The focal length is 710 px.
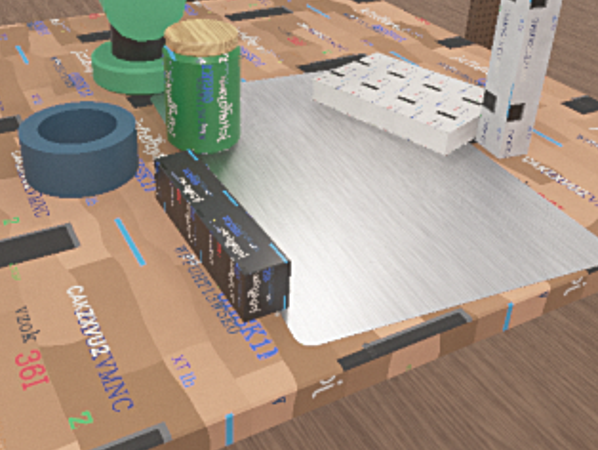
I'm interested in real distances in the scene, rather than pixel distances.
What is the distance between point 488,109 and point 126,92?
0.422 metres

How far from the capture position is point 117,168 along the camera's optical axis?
2.168 feet

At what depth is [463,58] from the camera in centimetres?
99.6

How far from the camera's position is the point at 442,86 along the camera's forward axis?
838 mm

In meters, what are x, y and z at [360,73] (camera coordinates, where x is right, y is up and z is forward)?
(0.076, 0.188, 0.862)

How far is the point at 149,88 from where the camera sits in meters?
0.839

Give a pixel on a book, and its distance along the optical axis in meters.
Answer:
(404,102), 0.798 meters

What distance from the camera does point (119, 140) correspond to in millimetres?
653

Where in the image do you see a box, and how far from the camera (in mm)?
(518, 60), 691 mm

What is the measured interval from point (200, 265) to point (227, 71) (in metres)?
0.211

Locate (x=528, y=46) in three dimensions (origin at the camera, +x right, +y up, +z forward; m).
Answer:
(0.224, 0.175, 0.686)

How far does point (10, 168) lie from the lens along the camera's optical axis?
27.26 inches

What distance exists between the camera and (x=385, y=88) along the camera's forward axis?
0.826 metres

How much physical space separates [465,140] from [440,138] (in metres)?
0.045

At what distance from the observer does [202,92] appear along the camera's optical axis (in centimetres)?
68.5
